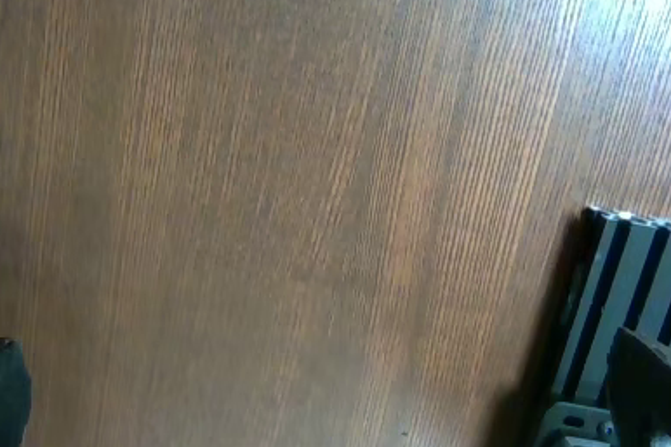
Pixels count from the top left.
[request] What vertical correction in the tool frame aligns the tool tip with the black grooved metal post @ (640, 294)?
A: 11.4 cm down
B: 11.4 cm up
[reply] A
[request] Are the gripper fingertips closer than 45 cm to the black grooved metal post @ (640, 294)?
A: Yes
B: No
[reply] A
